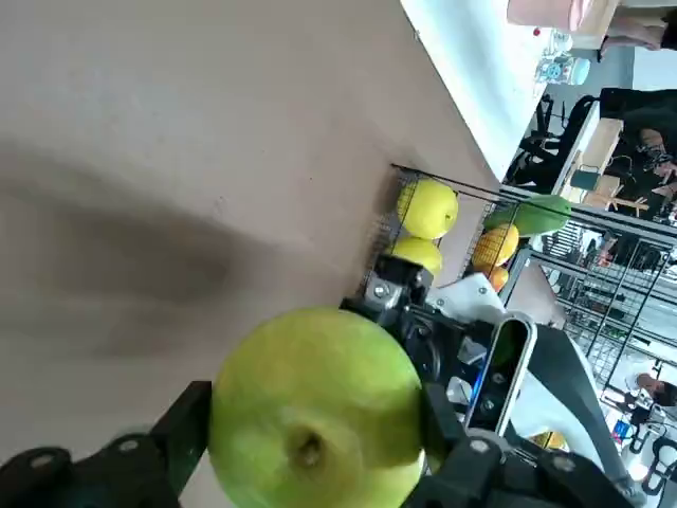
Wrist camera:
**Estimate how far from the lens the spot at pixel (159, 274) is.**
about 47.6 centimetres

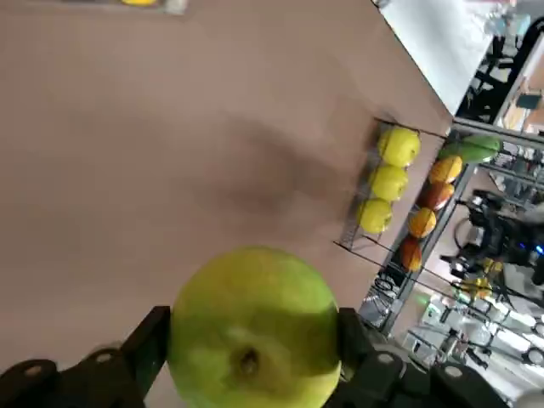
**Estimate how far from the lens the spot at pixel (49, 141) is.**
about 41.7 centimetres

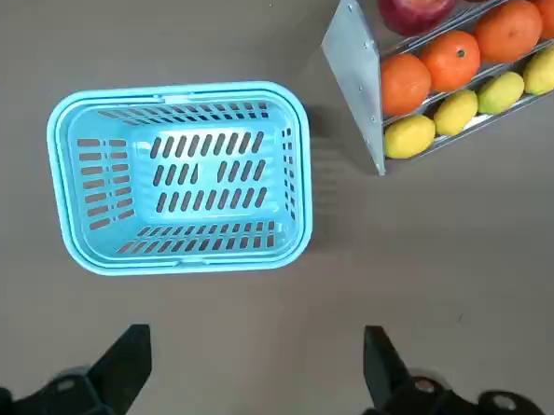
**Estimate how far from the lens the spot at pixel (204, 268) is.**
about 46.5 centimetres

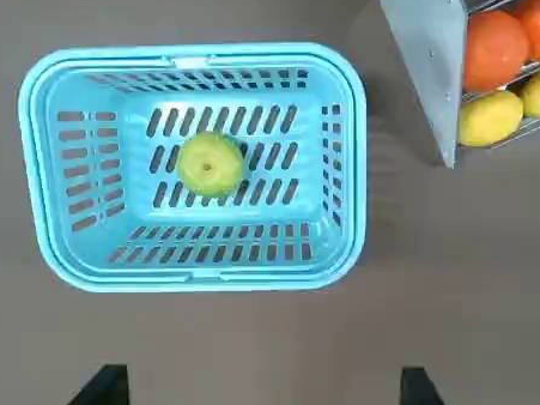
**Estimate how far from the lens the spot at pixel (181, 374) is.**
about 67.6 centimetres

